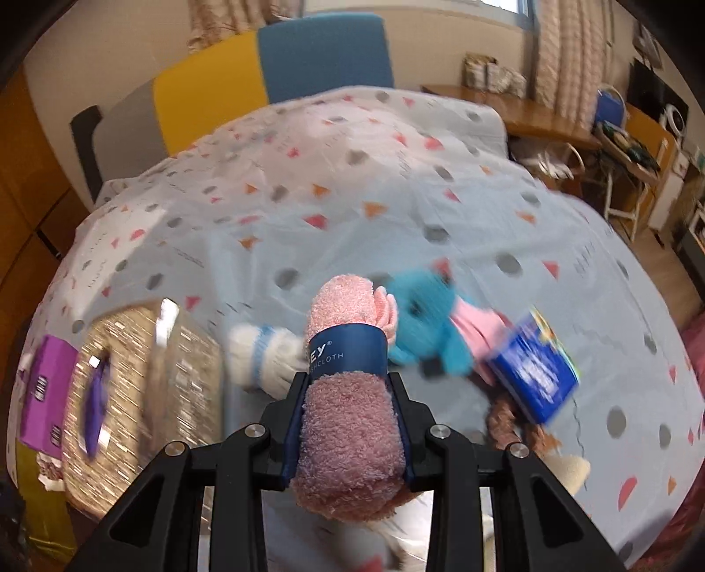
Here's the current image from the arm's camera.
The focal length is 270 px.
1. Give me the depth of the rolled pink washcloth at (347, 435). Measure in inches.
It's roughly 3.1 in from the lens.
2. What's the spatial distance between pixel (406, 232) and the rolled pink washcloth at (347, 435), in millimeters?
About 264 mm.
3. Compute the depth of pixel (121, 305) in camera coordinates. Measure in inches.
I'd estimate 12.1 in.
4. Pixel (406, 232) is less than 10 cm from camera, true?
nope
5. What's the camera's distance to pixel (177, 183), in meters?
It's roughly 0.511 m from the lens.
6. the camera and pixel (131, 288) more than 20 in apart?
nope
